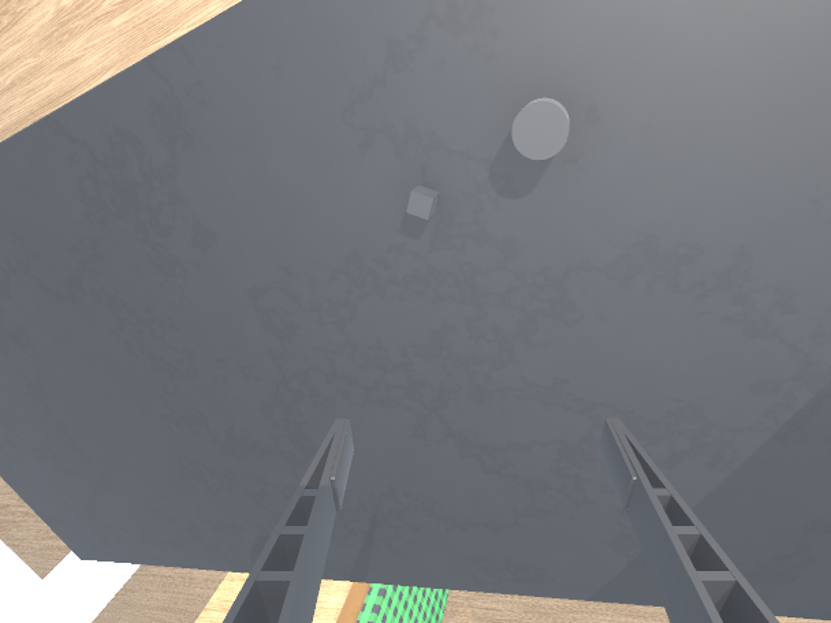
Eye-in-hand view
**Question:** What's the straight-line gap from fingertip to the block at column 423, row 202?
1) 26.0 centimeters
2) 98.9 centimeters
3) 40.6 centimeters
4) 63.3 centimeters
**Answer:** 1) 26.0 centimeters

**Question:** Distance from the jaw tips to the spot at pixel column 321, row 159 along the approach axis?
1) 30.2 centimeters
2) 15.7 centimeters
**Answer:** 1) 30.2 centimeters

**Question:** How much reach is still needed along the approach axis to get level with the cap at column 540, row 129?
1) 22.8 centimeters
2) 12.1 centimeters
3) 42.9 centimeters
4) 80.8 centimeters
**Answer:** 1) 22.8 centimeters

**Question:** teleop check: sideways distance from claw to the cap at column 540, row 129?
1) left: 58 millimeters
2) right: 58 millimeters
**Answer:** 2) right: 58 millimeters

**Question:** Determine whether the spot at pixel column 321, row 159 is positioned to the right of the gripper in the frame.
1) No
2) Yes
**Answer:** 1) No

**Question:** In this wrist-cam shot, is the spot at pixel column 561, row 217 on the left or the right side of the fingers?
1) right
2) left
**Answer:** 1) right

